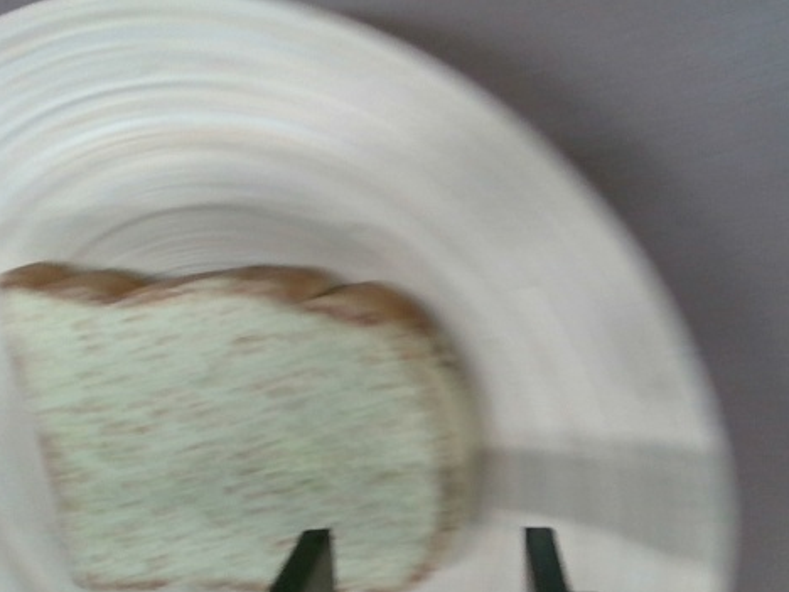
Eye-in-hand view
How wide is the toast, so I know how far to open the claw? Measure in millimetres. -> about 142 mm
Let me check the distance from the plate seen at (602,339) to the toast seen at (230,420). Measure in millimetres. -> about 114 mm
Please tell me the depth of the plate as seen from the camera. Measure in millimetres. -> about 177 mm
